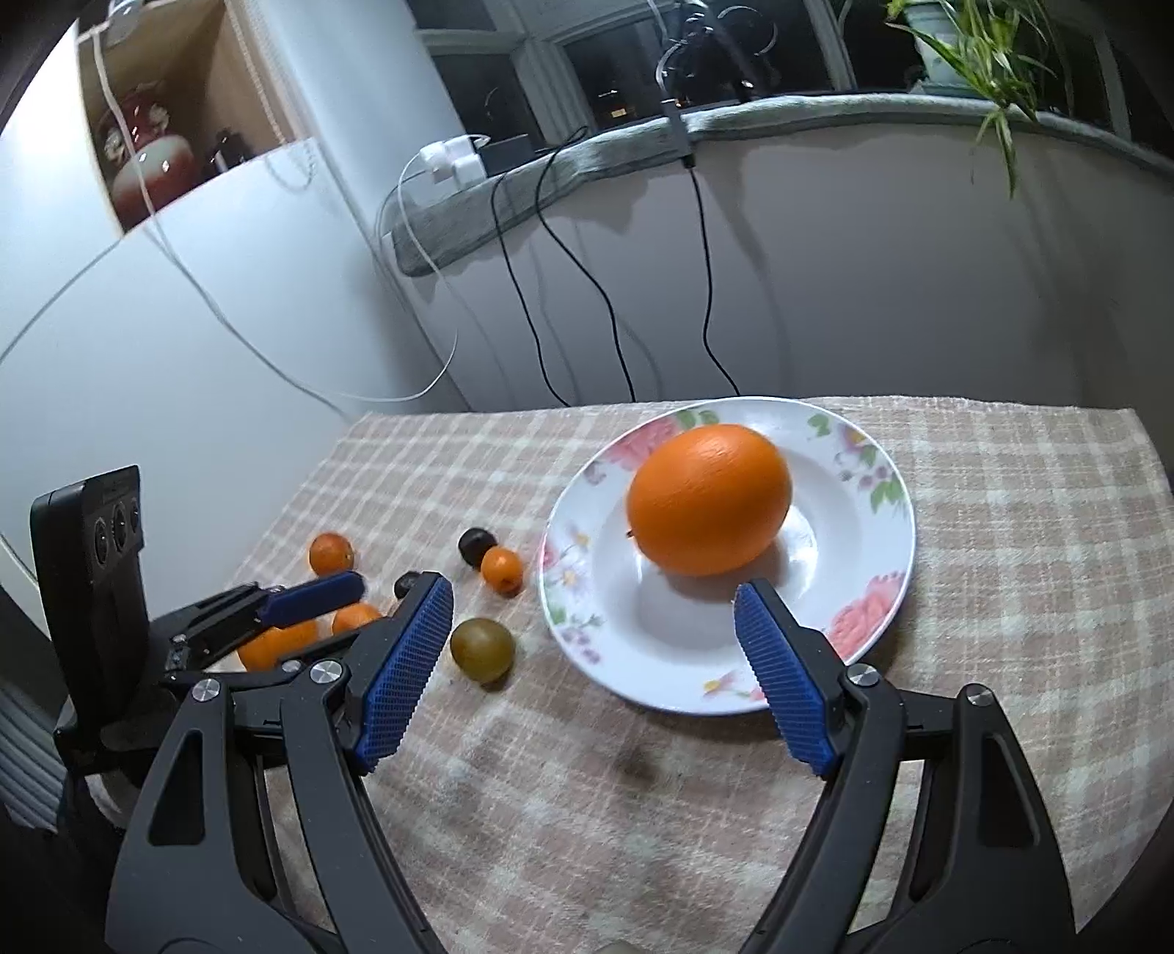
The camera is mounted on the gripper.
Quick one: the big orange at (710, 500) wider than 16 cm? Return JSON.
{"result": false}
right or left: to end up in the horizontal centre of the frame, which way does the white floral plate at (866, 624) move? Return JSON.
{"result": "left"}
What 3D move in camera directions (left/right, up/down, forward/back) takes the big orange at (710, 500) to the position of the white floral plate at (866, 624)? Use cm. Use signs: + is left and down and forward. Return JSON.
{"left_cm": -5.5, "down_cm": 4.5, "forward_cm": -3.6}
